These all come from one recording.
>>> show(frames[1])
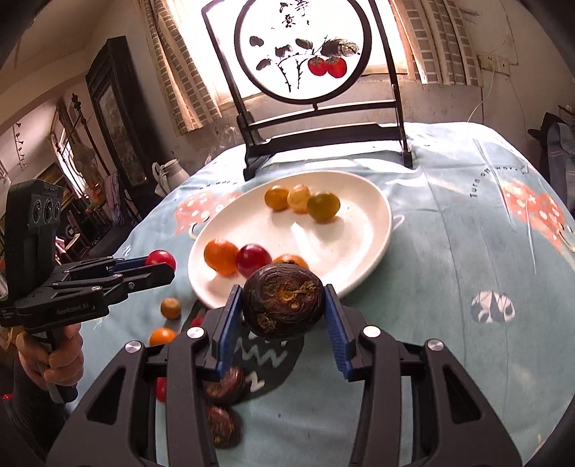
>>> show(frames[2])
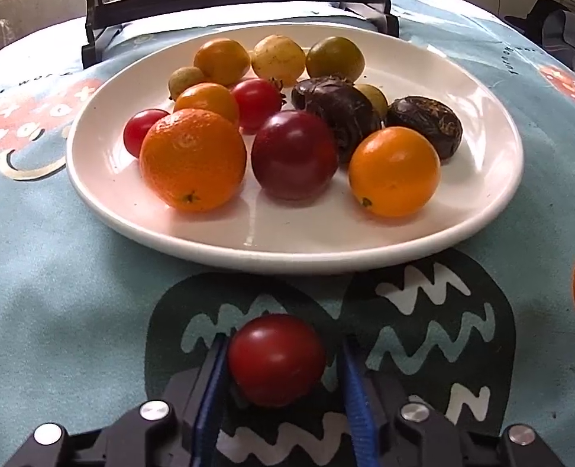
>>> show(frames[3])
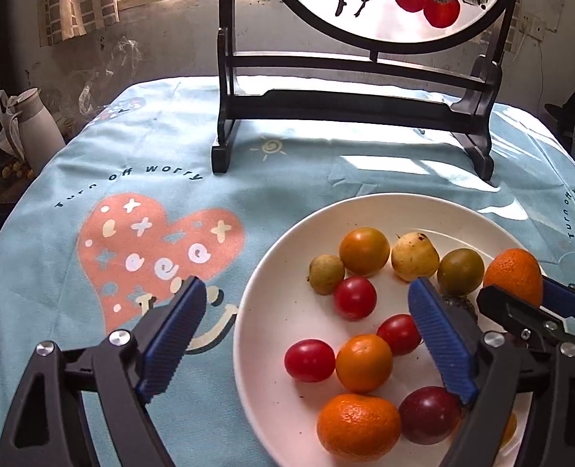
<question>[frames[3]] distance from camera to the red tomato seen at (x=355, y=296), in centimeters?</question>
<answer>About 19.0cm</answer>
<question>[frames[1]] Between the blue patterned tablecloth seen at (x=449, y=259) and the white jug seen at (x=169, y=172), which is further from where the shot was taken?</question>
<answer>The white jug</answer>
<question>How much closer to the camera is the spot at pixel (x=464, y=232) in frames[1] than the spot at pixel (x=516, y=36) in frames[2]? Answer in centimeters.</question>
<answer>22.5cm</answer>
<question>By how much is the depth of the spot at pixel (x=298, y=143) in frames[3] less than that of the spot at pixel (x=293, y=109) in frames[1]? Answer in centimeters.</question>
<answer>65.1cm</answer>
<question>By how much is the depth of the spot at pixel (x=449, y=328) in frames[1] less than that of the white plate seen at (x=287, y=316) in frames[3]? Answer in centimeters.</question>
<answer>7.0cm</answer>
